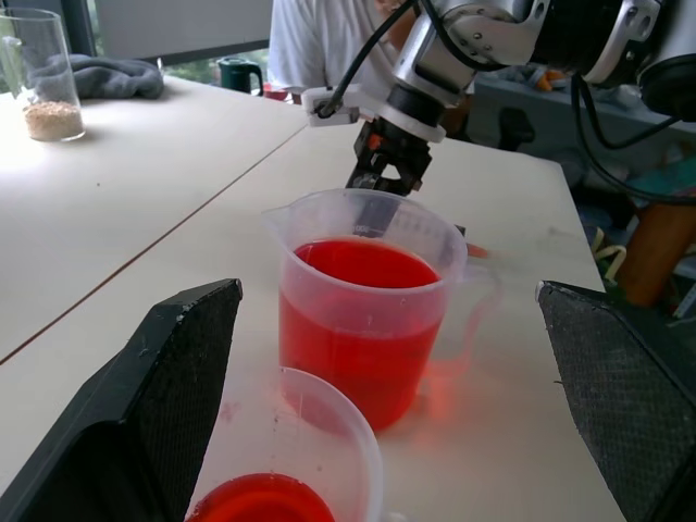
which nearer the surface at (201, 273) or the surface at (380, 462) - The surface at (380, 462)
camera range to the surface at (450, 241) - 224 mm
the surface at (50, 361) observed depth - 241 mm
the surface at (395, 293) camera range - 179 mm
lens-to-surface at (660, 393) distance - 62 mm
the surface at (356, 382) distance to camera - 209 mm
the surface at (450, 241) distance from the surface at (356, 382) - 87 mm
